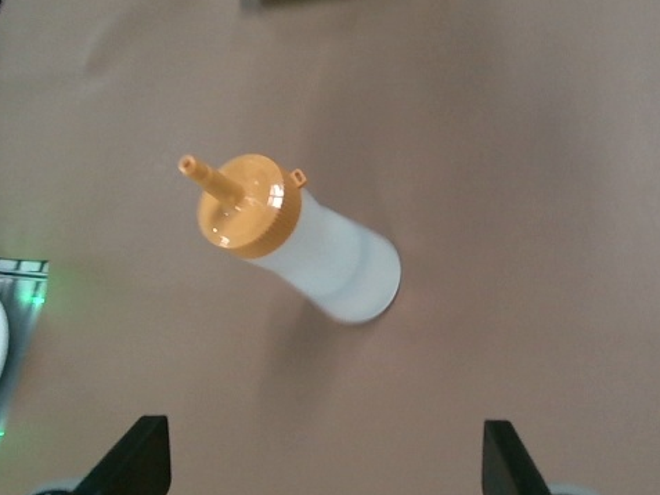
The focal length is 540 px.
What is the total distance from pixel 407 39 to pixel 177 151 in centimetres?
25.0

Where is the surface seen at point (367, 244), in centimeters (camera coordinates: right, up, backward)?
(2.5, 0.2, -35.6)

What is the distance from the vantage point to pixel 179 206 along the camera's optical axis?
1.710 ft

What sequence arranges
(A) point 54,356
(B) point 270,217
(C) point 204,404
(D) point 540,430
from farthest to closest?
(A) point 54,356 > (C) point 204,404 > (D) point 540,430 > (B) point 270,217

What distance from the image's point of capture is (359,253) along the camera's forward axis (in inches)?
13.47

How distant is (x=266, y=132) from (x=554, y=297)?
0.29 meters

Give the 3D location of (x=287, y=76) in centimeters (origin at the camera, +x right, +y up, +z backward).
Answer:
(-4.0, 16.3, -50.9)

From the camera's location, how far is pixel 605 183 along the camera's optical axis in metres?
0.35

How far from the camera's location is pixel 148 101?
586mm

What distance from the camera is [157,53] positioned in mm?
604

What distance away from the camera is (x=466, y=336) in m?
0.37

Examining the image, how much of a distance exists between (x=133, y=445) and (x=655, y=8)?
434 mm

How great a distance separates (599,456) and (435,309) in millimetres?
138

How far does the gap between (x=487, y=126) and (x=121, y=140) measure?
39.2 cm

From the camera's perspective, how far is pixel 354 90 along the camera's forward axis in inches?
18.45

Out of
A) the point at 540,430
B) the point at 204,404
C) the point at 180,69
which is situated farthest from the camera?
the point at 180,69

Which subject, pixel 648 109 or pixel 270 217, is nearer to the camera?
pixel 270 217

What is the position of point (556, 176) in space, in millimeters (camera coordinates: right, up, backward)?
(161, 51, -369)

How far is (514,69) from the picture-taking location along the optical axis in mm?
407

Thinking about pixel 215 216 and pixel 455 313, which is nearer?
pixel 215 216

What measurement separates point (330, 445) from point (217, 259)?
7.49 inches

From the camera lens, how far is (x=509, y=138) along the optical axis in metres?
0.39

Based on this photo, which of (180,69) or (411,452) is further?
(180,69)
